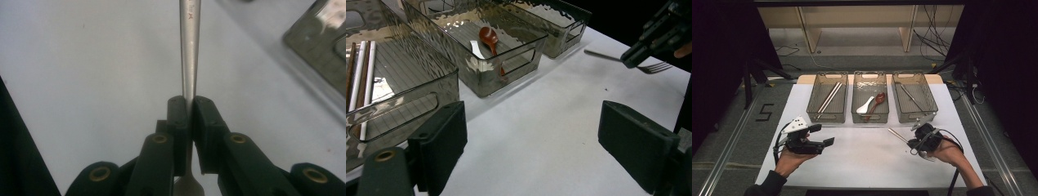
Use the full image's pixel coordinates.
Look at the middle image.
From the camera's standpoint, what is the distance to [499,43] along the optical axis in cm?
41.4

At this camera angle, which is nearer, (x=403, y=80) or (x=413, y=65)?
(x=403, y=80)

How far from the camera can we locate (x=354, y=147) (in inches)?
6.81

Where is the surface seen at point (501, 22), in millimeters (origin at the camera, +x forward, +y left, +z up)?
(392, 39, 168)

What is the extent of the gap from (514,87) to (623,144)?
10.09 inches

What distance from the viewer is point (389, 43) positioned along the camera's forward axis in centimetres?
34.9

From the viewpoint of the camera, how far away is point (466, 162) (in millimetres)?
216

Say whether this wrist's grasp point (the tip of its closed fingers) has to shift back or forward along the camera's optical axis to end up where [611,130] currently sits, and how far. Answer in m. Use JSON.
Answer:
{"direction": "back", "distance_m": 0.032}

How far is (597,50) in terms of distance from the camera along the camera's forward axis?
47.5cm

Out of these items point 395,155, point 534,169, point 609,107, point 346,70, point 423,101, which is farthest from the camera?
point 346,70

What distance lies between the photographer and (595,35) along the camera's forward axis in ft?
1.776

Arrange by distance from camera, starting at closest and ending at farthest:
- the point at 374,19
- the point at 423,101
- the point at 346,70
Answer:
the point at 423,101
the point at 346,70
the point at 374,19

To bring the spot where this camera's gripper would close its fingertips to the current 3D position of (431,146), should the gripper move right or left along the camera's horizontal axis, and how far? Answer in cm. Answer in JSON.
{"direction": "left", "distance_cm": 4.2}

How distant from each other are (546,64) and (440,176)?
0.351m

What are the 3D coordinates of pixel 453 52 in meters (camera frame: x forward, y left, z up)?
(0.282, 0.105, 0.073)

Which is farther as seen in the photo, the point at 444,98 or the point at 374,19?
the point at 374,19

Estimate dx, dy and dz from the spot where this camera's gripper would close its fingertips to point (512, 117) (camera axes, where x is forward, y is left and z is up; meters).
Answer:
(0.161, 0.020, -0.022)

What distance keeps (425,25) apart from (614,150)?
0.351 m

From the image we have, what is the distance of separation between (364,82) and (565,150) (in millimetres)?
318

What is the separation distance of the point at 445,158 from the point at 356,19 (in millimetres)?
392

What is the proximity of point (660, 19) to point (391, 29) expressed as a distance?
489mm

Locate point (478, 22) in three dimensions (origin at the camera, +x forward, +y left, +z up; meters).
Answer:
(0.457, 0.104, 0.196)

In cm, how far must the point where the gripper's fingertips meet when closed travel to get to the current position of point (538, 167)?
14.0

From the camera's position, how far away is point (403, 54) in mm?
332

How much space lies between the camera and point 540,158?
236 mm

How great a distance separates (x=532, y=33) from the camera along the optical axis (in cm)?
34.3

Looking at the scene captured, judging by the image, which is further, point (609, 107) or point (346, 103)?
point (346, 103)
